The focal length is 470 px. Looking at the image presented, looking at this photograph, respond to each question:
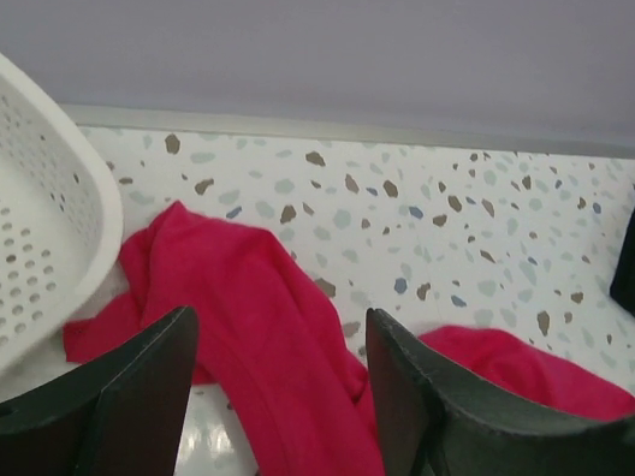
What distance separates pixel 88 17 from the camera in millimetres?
326

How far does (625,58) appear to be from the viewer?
18.86 inches

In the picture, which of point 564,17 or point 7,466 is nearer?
point 7,466

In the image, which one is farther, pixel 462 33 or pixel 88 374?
pixel 462 33

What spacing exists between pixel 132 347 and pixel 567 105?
0.568 metres

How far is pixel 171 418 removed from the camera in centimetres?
11.6

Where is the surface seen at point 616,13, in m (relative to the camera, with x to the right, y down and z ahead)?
(0.266, -0.199, 0.420)

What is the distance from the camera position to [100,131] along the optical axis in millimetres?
373

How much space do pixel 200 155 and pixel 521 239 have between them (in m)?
0.323

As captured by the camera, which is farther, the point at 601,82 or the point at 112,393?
the point at 601,82

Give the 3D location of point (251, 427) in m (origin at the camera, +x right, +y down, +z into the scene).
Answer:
(-0.041, 0.118, 0.289)

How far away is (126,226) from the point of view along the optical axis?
1.132 ft

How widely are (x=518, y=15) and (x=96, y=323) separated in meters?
0.412

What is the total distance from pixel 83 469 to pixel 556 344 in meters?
0.446

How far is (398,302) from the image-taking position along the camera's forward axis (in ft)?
1.295

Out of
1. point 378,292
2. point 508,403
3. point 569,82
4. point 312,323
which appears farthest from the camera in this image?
point 569,82

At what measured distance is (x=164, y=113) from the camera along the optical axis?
1.344 feet

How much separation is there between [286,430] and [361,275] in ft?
0.477

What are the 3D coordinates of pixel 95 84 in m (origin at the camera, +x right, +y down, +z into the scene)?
(-0.184, -0.127, 0.381)

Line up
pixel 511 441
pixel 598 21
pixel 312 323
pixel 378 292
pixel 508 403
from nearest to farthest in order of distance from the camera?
pixel 511 441 → pixel 508 403 → pixel 312 323 → pixel 378 292 → pixel 598 21

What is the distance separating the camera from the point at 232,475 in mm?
295

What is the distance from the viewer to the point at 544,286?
45.8 centimetres

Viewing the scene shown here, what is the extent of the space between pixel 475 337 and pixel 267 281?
0.181m
